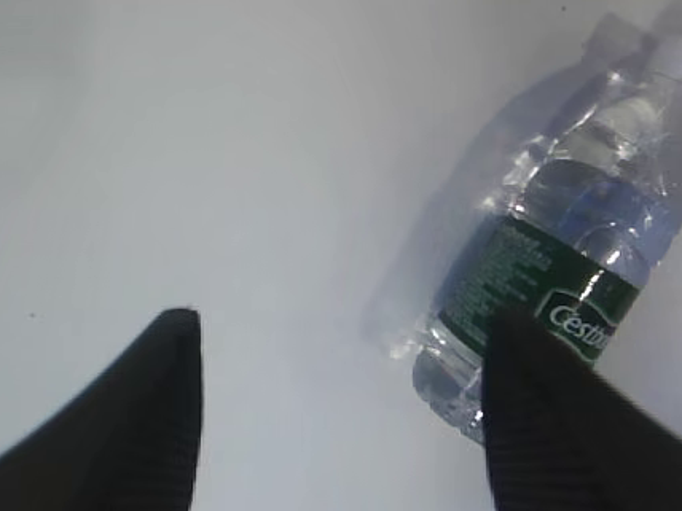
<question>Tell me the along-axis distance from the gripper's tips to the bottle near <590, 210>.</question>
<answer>Looking down the gripper's axis, the fingertips are behind the bottle near <590, 210> by 168 millimeters.</answer>
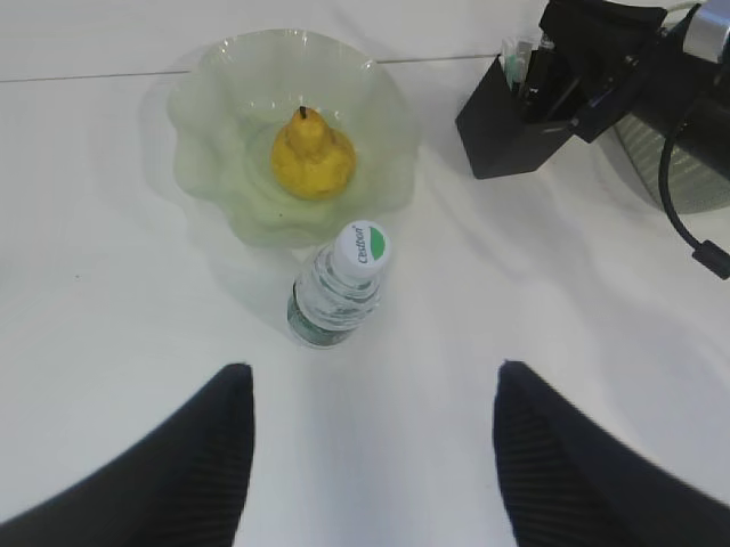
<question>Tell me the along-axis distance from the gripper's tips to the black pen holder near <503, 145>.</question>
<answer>Looking down the gripper's axis, the fingertips are behind the black pen holder near <503, 145> by 421 millimeters.</answer>
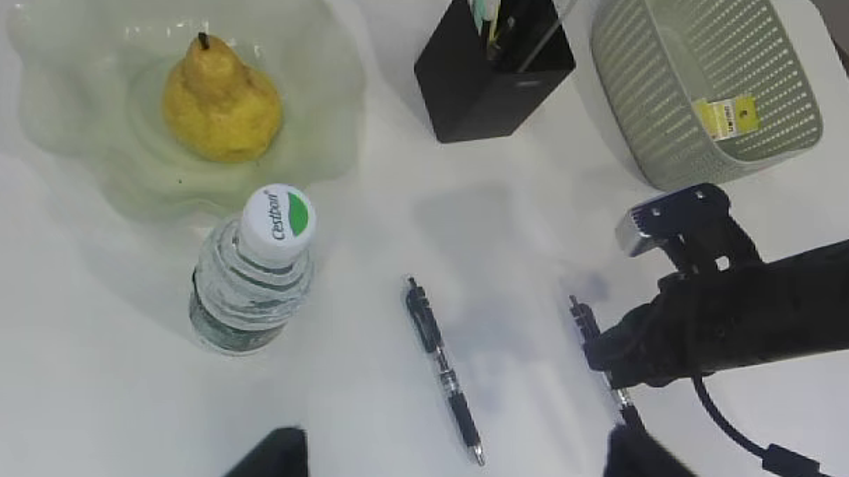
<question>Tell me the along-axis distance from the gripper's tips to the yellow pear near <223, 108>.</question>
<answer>Looking down the gripper's axis, the fingertips are behind the yellow pear near <223, 108> by 349 millimeters.</answer>
